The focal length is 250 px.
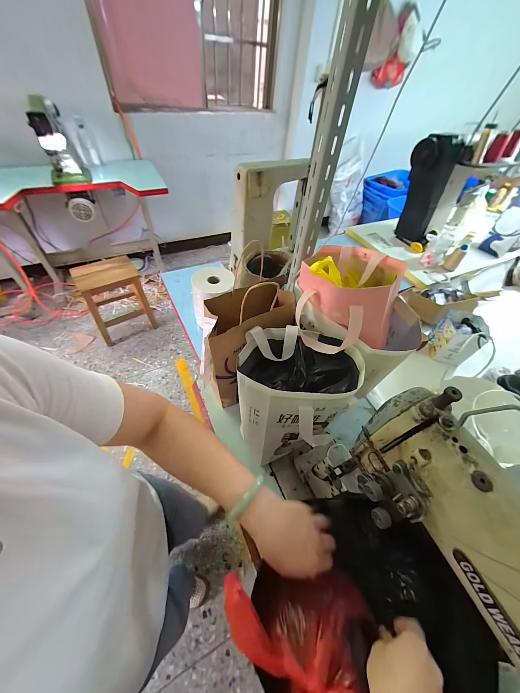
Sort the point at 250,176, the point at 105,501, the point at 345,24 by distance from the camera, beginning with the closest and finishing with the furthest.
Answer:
the point at 105,501 < the point at 345,24 < the point at 250,176

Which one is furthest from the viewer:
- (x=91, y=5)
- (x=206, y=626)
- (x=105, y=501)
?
(x=91, y=5)

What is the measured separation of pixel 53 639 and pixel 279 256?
978 mm

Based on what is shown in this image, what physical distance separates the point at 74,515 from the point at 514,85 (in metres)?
1.84

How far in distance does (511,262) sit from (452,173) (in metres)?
0.68

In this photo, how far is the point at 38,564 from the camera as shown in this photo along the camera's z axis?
0.18m

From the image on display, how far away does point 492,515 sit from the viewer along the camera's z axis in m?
0.22

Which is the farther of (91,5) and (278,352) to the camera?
(91,5)

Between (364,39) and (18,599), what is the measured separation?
704 millimetres

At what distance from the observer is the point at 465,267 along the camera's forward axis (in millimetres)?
1417

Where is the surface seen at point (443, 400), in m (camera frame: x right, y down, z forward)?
(0.195, 0.057, 0.269)

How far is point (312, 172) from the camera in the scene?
478 mm

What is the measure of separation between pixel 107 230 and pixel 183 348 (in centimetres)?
112.3

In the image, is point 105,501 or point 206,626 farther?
point 206,626

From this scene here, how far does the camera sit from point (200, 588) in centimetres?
98.1

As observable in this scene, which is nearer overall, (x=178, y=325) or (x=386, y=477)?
(x=386, y=477)

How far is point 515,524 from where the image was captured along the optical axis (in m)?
0.22

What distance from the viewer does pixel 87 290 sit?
57.38 inches

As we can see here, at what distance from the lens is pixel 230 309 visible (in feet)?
1.72

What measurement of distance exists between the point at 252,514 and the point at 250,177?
0.86 metres

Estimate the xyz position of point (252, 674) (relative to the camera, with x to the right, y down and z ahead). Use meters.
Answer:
(-0.027, 1.167, 0.904)

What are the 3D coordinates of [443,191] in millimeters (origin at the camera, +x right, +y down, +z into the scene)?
(855, -724, 1185)

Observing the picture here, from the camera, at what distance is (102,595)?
20.7cm
